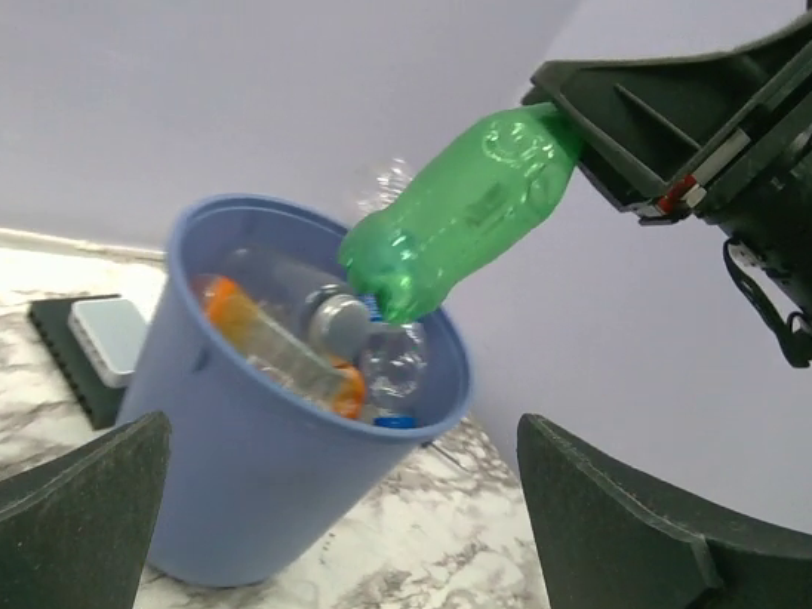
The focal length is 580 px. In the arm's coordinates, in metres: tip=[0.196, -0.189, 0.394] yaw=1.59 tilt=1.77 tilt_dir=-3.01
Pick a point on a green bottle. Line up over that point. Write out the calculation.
Green bottle: at (498, 182)
Spot straight below the gripper: below the image
Offset right in the image ~ 0.053 m
Offset up in the image ~ 0.148 m
Image right, in the arm's axes = (cos(yaw), sin(yaw)) = (cos(1.59), sin(1.59)) = (-0.019, 1.000)
Image up, in the arm's axes = (-sin(yaw), cos(yaw)) = (-1.000, -0.019)
Move = offset right * image right + offset up * image up = 0.053 * (-0.019, 1.000) + 0.148 * (-1.000, -0.019) = (-0.149, 0.050) m
Goal = tip + move = (0.196, -0.189) + (-0.149, 0.050) = (0.047, -0.139) m
Length of the move = sqrt((-0.149)**2 + 0.050**2) = 0.157 m
Lined up before the move (within 0.02 m)? 0.157 >= 0.02, so no
